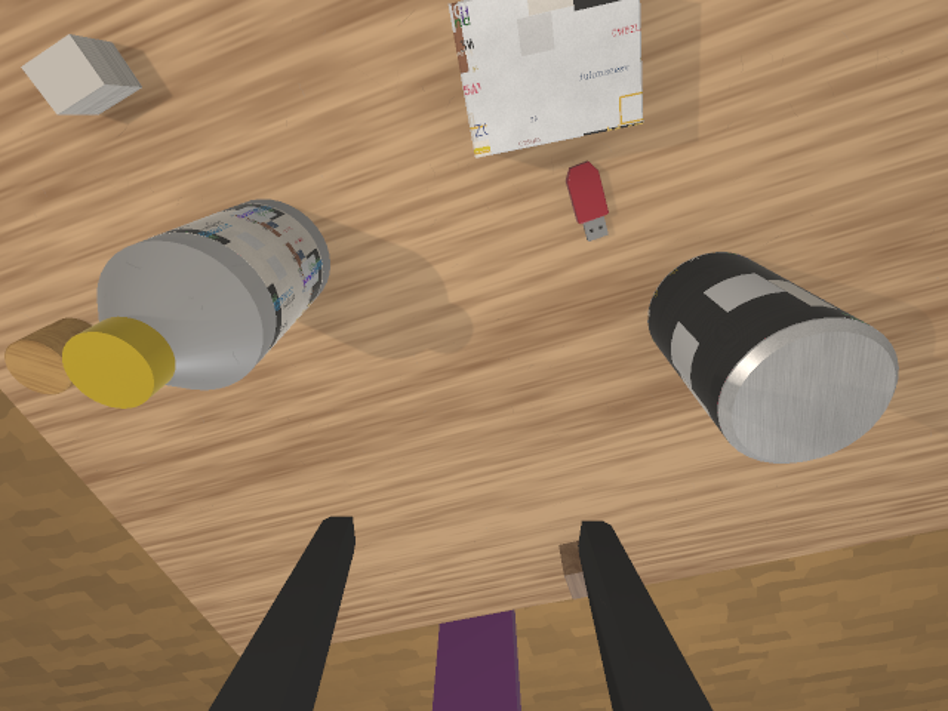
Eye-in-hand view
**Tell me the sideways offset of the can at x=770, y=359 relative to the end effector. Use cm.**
12.3 centimetres to the right, roughly.

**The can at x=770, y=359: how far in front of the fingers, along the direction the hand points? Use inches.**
Around 4.5 inches forward.

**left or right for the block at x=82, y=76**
Should be left.

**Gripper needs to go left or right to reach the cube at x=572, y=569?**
The cube at x=572, y=569? right.

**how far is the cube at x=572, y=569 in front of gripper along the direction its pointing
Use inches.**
Around 8.2 inches forward.

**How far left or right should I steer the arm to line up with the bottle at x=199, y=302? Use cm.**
It's 10.4 centimetres to the left.

